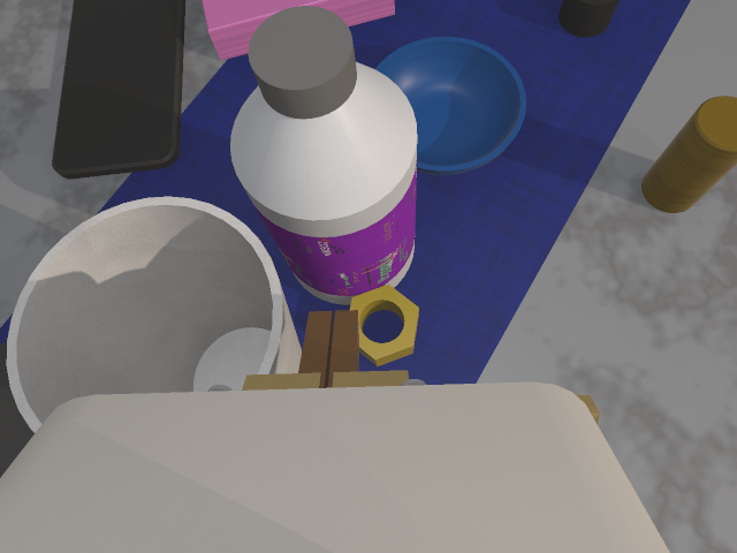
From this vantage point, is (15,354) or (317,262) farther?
(317,262)

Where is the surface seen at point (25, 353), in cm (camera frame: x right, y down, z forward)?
(-10.3, 2.3, 16.3)

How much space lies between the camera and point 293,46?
153 mm

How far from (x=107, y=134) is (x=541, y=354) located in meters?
0.267

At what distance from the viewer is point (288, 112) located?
0.159 meters

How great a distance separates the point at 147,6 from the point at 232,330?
0.223m

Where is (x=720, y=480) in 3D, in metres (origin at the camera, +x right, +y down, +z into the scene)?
(0.153, 0.089, 0.235)

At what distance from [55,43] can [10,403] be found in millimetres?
242

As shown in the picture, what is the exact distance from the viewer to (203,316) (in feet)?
0.807

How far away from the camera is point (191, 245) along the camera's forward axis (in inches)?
7.73

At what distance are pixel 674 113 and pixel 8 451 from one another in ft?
1.193

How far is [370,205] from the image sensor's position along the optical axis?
0.599 ft

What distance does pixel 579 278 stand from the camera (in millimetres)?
271

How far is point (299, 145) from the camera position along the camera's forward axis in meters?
0.168

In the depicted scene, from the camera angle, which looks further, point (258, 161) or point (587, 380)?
point (587, 380)

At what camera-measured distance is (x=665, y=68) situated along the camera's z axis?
1.015 ft

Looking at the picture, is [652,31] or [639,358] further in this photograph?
[652,31]
